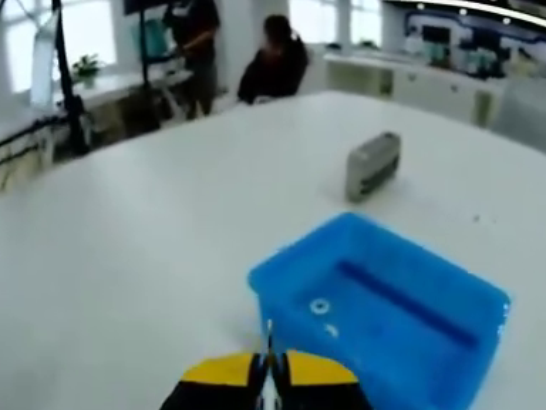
depth of point column 423, row 13 = 4.2 m.
point column 51, row 402 vs point column 162, row 88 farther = Point column 162, row 88.
point column 374, row 328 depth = 0.2 m.
